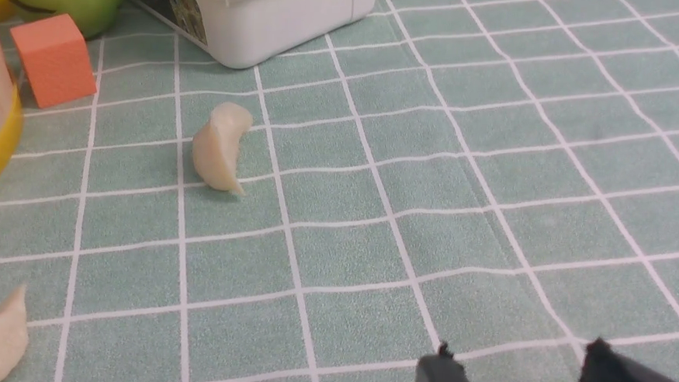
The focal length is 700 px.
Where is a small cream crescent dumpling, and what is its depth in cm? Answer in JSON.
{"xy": [231, 121], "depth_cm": 35.1}
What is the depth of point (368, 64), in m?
0.414
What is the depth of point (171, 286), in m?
0.300
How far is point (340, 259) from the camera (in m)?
0.303
